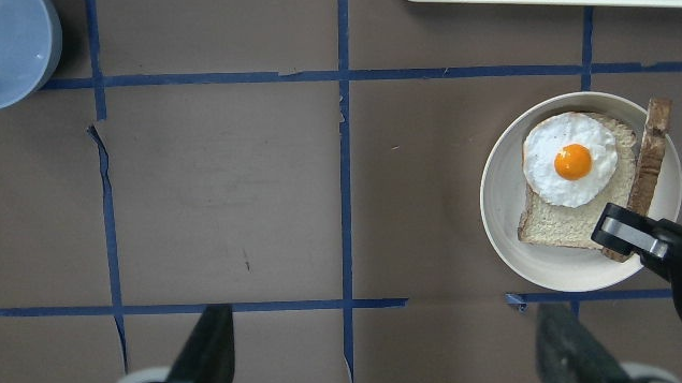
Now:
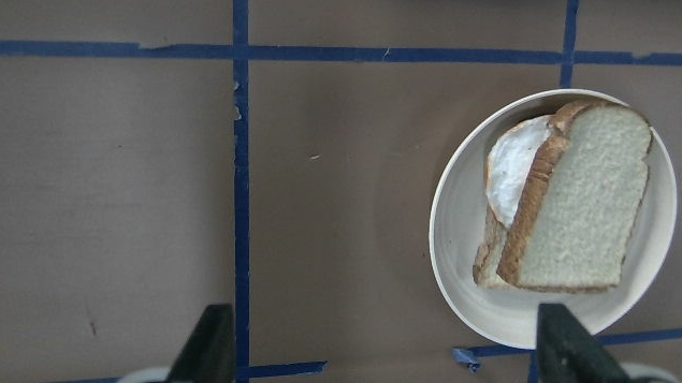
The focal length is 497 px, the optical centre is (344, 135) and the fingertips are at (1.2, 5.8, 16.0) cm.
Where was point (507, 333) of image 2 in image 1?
[548, 280]
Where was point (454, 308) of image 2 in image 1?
[505, 260]
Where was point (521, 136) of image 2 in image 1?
[548, 128]
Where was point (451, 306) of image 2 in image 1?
[503, 259]
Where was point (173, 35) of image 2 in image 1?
[299, 66]
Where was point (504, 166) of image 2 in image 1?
[536, 151]
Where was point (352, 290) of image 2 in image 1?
[426, 245]
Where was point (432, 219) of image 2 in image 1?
[482, 191]
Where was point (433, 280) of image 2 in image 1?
[487, 239]
